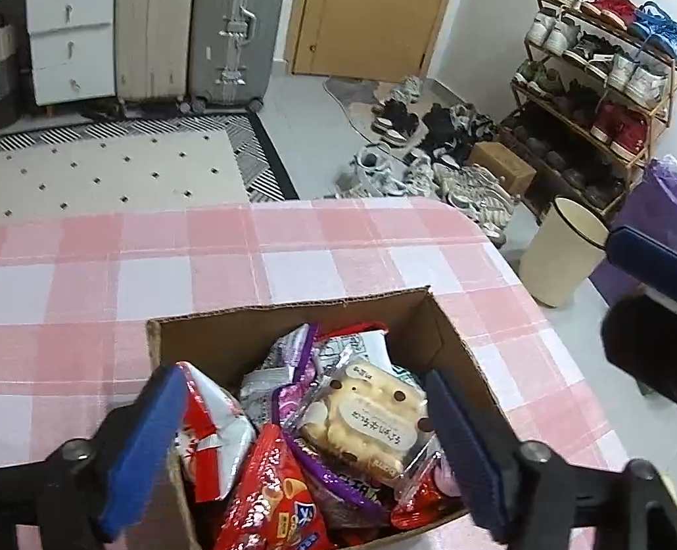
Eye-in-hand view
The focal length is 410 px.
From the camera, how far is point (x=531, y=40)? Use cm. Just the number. 136
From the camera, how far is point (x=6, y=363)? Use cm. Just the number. 26
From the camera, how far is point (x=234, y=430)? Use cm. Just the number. 21
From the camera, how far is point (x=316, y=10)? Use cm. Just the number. 187
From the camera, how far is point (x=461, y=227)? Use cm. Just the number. 55
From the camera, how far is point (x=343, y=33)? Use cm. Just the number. 204
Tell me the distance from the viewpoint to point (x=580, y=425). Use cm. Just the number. 36
